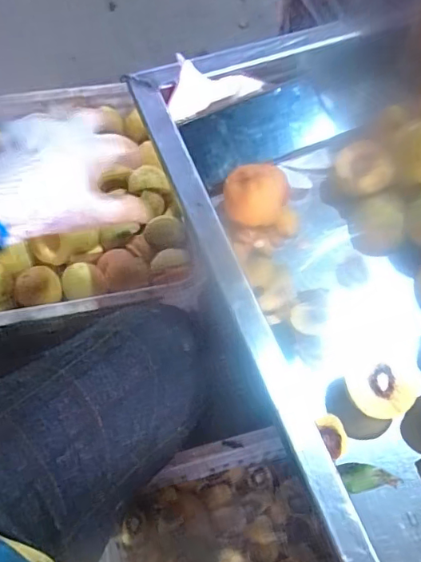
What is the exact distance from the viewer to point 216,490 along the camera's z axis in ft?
1.904

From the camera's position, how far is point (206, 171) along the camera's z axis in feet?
1.769

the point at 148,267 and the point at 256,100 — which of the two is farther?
the point at 148,267

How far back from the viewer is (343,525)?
32.9 centimetres

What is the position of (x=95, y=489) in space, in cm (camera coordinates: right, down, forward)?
(-9.7, 17.9, 40.7)

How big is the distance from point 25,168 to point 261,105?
0.971 feet

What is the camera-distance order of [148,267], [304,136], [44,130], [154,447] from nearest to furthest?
[44,130], [154,447], [304,136], [148,267]

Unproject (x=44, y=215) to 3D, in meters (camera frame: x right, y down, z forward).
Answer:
(-0.111, -0.040, 0.356)

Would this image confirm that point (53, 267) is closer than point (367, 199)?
No

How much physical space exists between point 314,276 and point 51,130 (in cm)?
25.9

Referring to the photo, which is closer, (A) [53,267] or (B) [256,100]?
(B) [256,100]

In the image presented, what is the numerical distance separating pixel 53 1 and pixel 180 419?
1.377m

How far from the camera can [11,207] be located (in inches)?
13.71

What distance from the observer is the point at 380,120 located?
1.821ft

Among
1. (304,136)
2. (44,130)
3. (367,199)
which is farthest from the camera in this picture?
(304,136)

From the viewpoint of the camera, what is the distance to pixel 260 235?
1.639 feet

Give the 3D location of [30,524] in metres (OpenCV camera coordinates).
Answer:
(-0.144, 0.197, 0.382)

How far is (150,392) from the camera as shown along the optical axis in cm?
42.7

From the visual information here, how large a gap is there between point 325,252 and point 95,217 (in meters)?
0.233

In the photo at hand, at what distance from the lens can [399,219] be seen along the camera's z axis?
0.495m

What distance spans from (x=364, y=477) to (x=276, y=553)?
23.5 centimetres

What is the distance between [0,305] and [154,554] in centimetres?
35.4

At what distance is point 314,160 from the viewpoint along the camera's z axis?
0.559 m
